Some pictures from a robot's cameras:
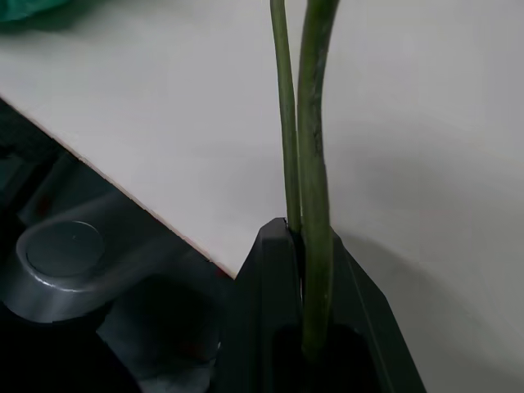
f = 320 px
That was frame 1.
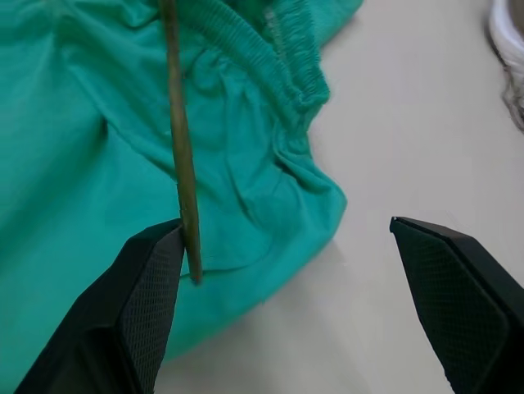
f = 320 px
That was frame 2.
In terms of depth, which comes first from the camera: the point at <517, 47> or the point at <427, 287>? The point at <427, 287>
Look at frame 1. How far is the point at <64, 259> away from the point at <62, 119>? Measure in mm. Approximately 137 millimetres
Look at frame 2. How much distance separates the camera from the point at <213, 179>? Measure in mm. Approximately 194 millimetres
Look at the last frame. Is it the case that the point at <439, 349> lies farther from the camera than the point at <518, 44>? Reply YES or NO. NO
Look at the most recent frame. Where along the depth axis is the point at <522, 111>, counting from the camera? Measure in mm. Approximately 416 millimetres
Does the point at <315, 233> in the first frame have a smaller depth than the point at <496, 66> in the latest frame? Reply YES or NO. YES
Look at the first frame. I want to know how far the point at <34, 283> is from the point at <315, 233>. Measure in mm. Approximately 231 millimetres
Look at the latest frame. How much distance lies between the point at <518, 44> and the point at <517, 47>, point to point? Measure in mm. Approximately 5 millimetres
